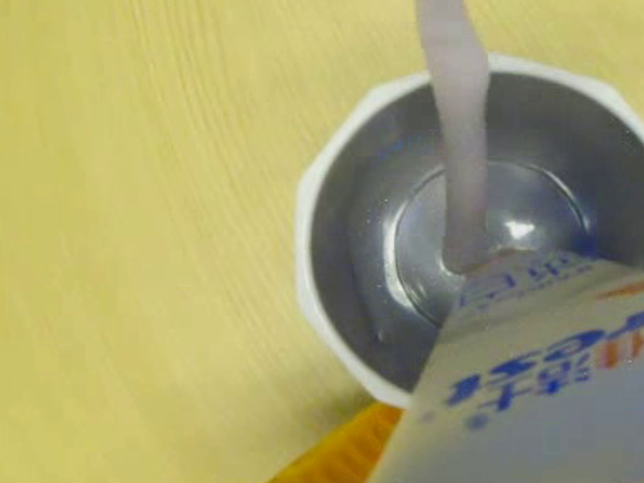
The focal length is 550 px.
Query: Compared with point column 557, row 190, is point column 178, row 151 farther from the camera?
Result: Yes
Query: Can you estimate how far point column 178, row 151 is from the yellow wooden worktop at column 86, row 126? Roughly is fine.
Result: 61 mm
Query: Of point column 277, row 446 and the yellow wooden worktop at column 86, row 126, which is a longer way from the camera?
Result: The yellow wooden worktop at column 86, row 126
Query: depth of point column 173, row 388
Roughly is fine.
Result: 214 mm
